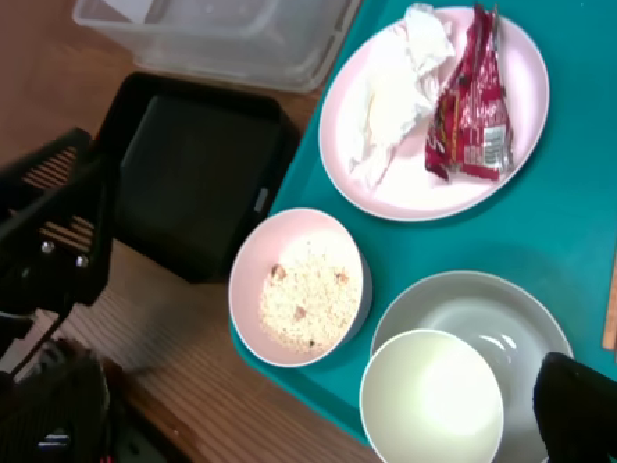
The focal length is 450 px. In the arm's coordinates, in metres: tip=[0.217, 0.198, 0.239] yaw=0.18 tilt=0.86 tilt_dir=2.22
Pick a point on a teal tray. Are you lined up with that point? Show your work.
Teal tray: at (534, 238)
Going straight down, the gripper lands at: (470, 365)
Offset right in the image ~ 0.037 m
Offset up in the image ~ 0.084 m
Image right, in the arm's axes = (cos(yaw), sin(yaw)) = (cos(0.18), sin(0.18)) = (0.984, 0.179)
Image up, in the arm's axes = (-sin(yaw), cos(yaw)) = (-0.179, 0.984)
Move = offset right * image right + offset up * image up = 0.037 * (0.984, 0.179) + 0.084 * (-0.179, 0.984) = (0.021, 0.089) m
Goal = tip + move = (0.217, 0.198) + (0.021, 0.089) = (0.238, 0.287) m
Distance to move = sqrt(0.021**2 + 0.089**2) = 0.091 m
Lined up (within 0.02 m)? 0.091 >= 0.02, so no
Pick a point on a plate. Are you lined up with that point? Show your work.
Plate: at (413, 198)
Going straight down, the gripper lands at: (470, 365)
Offset right in the image ~ -0.045 m
Offset up in the image ~ 0.125 m
Image right, in the arm's axes = (cos(yaw), sin(yaw)) = (cos(0.18), sin(0.18)) = (0.984, 0.179)
Image up, in the arm's axes = (-sin(yaw), cos(yaw)) = (-0.179, 0.984)
Move = offset right * image right + offset up * image up = -0.045 * (0.984, 0.179) + 0.125 * (-0.179, 0.984) = (-0.067, 0.115) m
Goal = tip + move = (0.217, 0.198) + (-0.067, 0.115) = (0.150, 0.313) m
Distance to move = sqrt((-0.067)**2 + 0.115**2) = 0.133 m
Lined up (within 0.02 m)? 0.133 >= 0.02, so no
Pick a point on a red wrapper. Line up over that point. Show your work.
Red wrapper: at (469, 131)
Going straight down, the gripper lands at: (470, 365)
Offset right in the image ~ 0.002 m
Offset up in the image ~ 0.169 m
Image right, in the arm's axes = (cos(yaw), sin(yaw)) = (cos(0.18), sin(0.18)) = (0.984, 0.179)
Image up, in the arm's axes = (-sin(yaw), cos(yaw)) = (-0.179, 0.984)
Move = offset right * image right + offset up * image up = 0.002 * (0.984, 0.179) + 0.169 * (-0.179, 0.984) = (-0.028, 0.167) m
Goal = tip + move = (0.217, 0.198) + (-0.028, 0.167) = (0.189, 0.365) m
Distance to move = sqrt((-0.028)**2 + 0.167**2) = 0.169 m
Lined up to begin with (within 0.02 m)? 0.169 >= 0.02, so no
